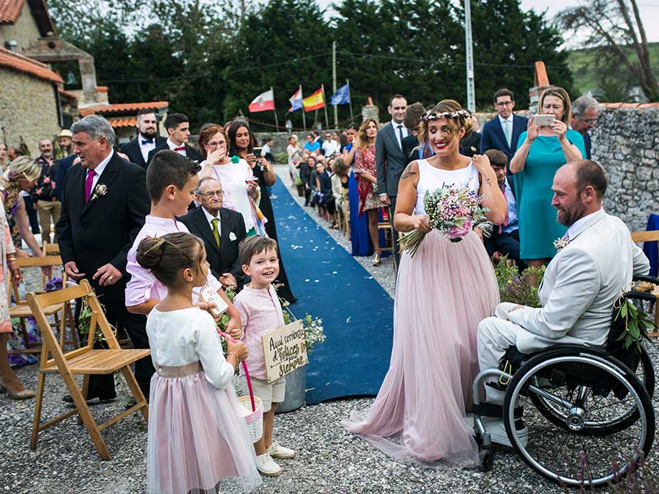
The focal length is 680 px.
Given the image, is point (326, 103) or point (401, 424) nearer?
point (401, 424)

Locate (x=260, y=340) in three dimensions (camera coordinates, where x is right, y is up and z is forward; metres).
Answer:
(-0.43, -0.57, 4.17)

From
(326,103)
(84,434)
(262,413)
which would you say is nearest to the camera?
(262,413)

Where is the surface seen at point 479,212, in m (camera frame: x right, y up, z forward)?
(0.87, 0.20, 3.93)

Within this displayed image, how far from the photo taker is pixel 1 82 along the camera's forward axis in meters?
18.8

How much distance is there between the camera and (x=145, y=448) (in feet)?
14.7

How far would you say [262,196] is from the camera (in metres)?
7.58

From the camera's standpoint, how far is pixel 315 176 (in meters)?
17.8

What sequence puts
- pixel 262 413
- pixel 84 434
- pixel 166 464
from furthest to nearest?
1. pixel 84 434
2. pixel 262 413
3. pixel 166 464

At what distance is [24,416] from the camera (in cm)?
519

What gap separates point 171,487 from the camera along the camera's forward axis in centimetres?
315

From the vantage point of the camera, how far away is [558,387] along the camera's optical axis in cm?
388

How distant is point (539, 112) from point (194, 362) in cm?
459

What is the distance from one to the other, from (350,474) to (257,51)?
4561 centimetres

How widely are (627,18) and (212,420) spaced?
1477 inches

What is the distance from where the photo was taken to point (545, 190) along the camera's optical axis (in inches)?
242

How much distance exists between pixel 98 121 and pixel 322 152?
16.9 metres

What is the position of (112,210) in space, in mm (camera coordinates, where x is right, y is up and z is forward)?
(-1551, 259, 4873)

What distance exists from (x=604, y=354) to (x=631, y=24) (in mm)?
36409

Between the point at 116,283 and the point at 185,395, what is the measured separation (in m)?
2.12

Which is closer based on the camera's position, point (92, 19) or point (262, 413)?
point (262, 413)

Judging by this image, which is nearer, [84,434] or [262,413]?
[262,413]

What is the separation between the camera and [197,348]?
3.08 m
